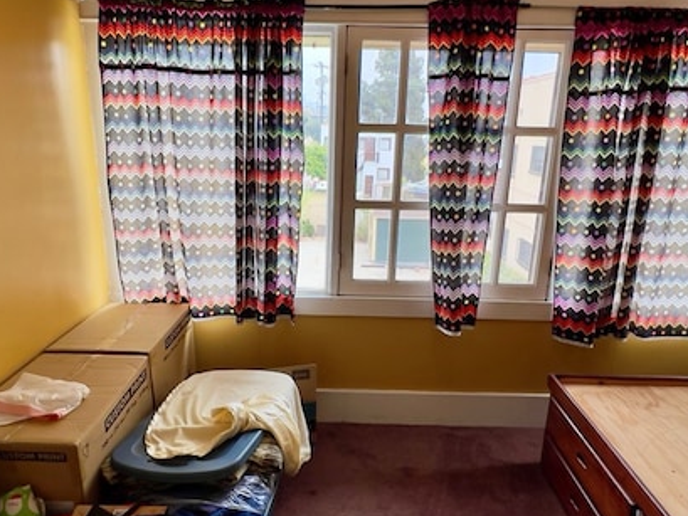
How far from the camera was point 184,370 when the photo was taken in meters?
2.01

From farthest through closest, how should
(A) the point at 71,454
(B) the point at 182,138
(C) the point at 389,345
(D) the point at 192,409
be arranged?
(C) the point at 389,345 > (B) the point at 182,138 > (D) the point at 192,409 > (A) the point at 71,454

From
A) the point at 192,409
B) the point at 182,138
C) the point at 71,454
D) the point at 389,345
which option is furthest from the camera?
the point at 389,345

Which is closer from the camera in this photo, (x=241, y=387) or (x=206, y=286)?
(x=241, y=387)

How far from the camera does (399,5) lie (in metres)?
1.80

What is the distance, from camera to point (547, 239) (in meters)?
2.10

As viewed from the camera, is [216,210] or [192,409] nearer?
[192,409]

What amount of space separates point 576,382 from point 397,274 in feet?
2.79

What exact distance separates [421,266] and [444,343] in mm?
401

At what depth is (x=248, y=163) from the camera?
1.88 meters

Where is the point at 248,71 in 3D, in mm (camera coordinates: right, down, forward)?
(-395, -768, 1792)

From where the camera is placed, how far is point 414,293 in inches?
84.9

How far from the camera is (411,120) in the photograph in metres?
1.96

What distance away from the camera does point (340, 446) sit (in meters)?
2.11

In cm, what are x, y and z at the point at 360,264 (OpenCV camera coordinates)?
(8, 3, 215)

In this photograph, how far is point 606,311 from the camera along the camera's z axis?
2077 millimetres

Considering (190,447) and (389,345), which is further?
(389,345)

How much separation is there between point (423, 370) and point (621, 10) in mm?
1750

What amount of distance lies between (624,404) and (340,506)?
45.1 inches

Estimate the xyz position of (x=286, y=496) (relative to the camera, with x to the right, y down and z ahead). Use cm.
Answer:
(-23, 95, 182)

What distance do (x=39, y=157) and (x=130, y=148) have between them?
36cm

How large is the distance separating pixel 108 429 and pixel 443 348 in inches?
58.2

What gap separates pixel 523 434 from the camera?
226cm
